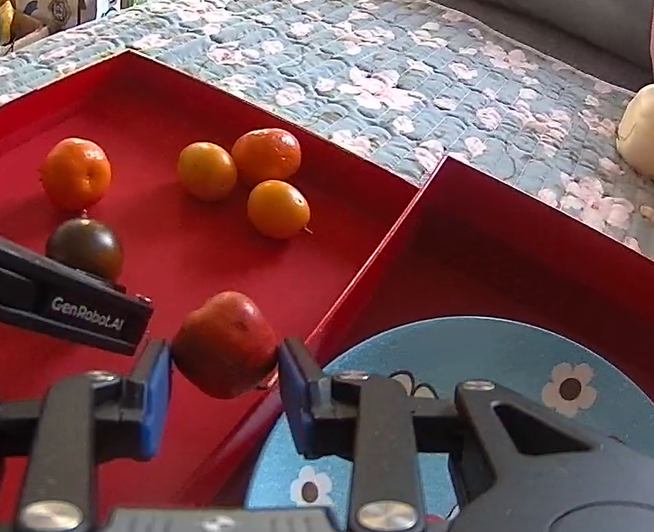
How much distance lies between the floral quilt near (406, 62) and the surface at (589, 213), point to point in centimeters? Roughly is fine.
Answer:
23
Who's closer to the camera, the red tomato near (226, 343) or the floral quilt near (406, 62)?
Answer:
red tomato
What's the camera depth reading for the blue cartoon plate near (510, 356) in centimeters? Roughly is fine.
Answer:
26
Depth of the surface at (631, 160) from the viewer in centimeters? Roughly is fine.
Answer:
47
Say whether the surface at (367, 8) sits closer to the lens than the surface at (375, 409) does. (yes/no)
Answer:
no
